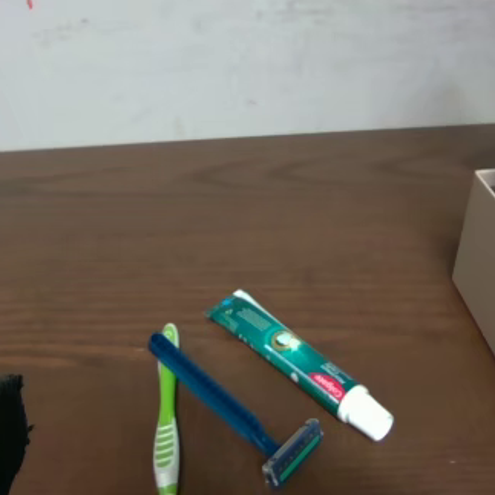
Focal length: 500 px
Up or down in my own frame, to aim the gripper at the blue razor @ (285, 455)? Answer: Down.
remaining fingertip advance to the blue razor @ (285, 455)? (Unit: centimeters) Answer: 9.9 cm.
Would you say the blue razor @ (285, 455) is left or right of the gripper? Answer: Right.
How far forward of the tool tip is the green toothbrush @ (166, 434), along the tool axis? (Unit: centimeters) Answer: 10.9 cm.
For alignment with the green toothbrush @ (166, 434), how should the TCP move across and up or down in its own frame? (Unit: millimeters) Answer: Left 44 mm / down 138 mm.
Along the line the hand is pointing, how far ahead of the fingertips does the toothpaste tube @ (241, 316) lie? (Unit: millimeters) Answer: 197 mm.
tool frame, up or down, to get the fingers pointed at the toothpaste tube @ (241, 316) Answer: Down.
